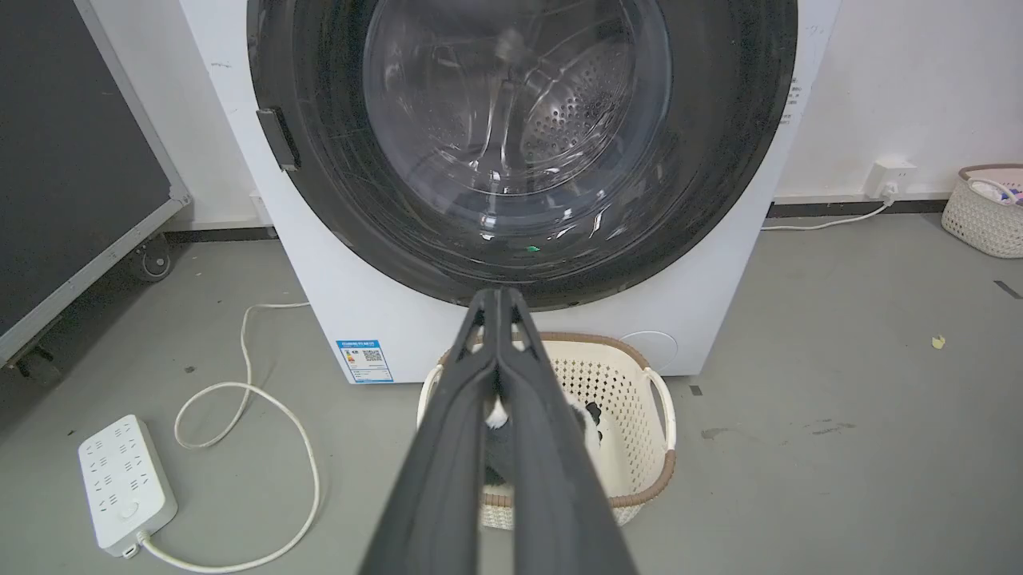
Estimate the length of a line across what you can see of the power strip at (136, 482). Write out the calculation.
Real size ≈ 11.2 cm
Edges: (88, 502), (164, 472)
Apparent size = √((164 − 88)² + (502 − 472)²) = 82 px
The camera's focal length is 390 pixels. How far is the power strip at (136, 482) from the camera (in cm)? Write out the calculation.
Depth = focal length × real size / apparent size = 390 × 11.2 / 82 = 53.3 cm
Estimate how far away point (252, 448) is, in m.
0.635
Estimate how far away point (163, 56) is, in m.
0.869
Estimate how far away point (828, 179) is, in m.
1.000
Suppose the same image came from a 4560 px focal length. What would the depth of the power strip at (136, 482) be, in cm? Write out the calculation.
Depth = focal length × real size / apparent size = 4560 × 11.2 / 82 = 622.8 cm
